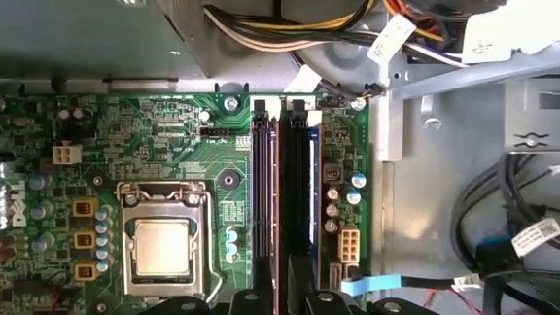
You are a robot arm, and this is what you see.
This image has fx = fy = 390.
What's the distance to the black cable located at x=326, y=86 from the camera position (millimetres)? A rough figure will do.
around 216mm
